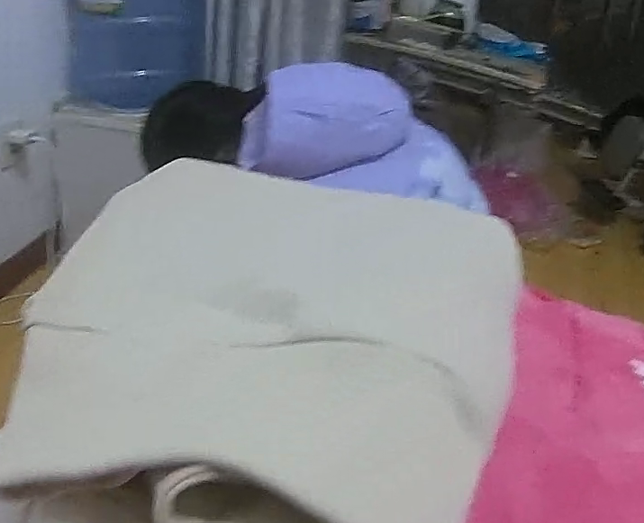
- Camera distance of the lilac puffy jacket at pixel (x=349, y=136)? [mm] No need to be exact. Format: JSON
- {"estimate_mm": 850}
